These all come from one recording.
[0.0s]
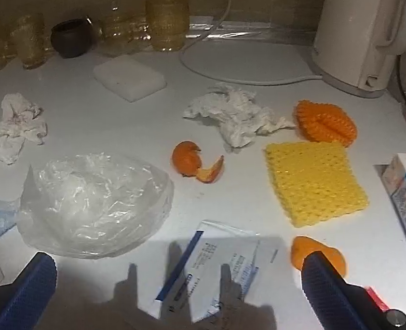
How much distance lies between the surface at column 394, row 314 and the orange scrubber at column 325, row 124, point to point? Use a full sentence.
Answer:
The actual distance between the surface at column 394, row 314 and the orange scrubber at column 325, row 124 is close to 11.0 inches.
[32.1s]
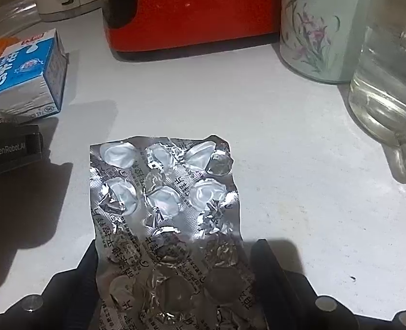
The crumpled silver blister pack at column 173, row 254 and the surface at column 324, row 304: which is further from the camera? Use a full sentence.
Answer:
Of the crumpled silver blister pack at column 173, row 254 and the surface at column 324, row 304, the more distant from the viewpoint is the crumpled silver blister pack at column 173, row 254.
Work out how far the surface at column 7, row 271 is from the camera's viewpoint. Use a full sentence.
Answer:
The picture puts the surface at column 7, row 271 at a depth of 5.4 inches.
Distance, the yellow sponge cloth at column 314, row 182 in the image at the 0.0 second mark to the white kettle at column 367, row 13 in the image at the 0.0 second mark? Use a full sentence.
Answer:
A straight line from the yellow sponge cloth at column 314, row 182 in the image at the 0.0 second mark to the white kettle at column 367, row 13 in the image at the 0.0 second mark would be 10.4 inches long.
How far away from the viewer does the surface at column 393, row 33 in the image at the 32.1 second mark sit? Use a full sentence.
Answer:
The estimated depth of the surface at column 393, row 33 in the image at the 32.1 second mark from the camera is 6.3 inches.
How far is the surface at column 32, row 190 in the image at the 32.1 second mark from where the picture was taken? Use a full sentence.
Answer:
The camera is separated from the surface at column 32, row 190 in the image at the 32.1 second mark by 6.9 inches.
